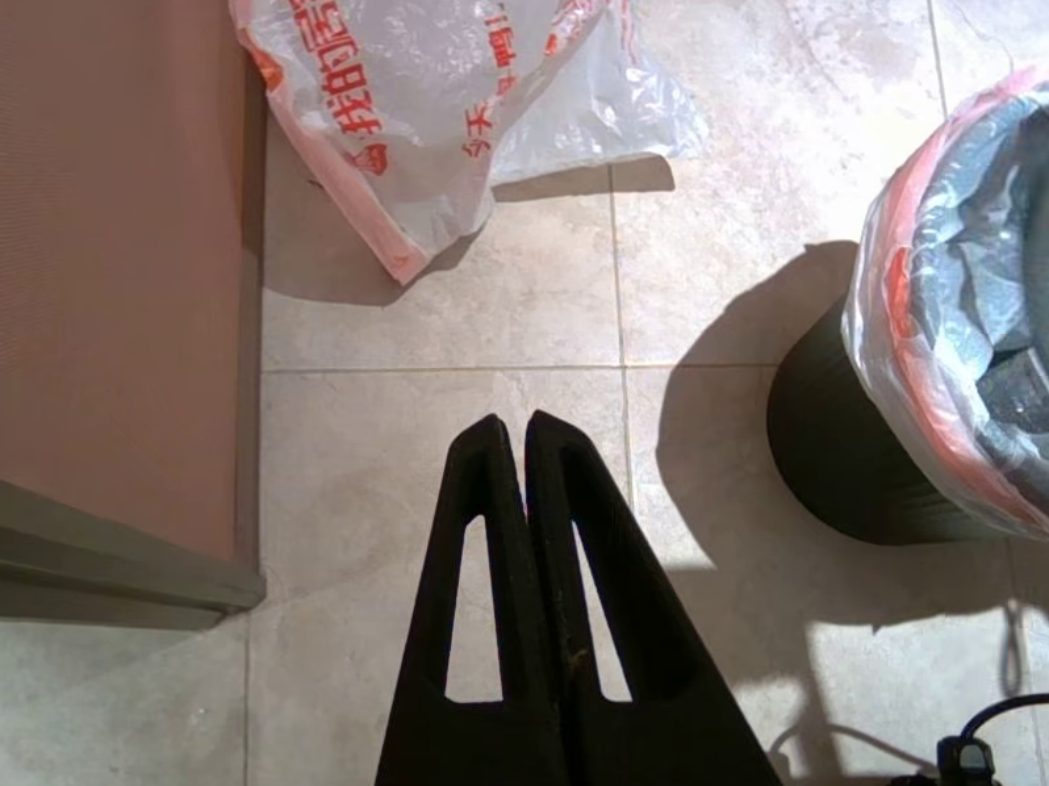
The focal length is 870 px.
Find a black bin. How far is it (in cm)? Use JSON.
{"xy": [835, 444], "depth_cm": 59.2}
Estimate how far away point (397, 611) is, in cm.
69.1
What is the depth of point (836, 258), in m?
0.77
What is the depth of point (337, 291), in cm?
75.7
